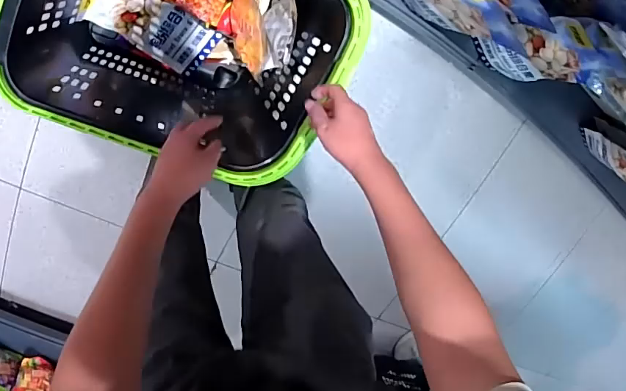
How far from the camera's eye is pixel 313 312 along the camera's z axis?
1.743 ft

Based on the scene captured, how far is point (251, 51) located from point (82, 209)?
648mm

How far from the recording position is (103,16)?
79.4 cm

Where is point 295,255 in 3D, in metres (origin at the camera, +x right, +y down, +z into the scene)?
(-0.024, 0.083, 0.614)

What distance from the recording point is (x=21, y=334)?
1.139 m

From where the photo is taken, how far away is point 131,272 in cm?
35.7

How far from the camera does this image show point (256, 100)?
2.835 feet

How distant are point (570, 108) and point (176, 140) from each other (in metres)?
1.063

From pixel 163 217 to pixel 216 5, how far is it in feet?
1.794

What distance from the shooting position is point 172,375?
0.476 meters

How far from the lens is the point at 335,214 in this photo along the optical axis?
48.98 inches

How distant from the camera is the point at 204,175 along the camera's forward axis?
0.483 m

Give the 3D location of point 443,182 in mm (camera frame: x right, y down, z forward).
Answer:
(386, -44, 1306)

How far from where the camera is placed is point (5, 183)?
3.273 feet

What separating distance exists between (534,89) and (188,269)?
96.9cm

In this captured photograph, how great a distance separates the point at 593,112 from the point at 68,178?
4.741 feet

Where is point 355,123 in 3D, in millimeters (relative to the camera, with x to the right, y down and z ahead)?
(48, -83, 510)
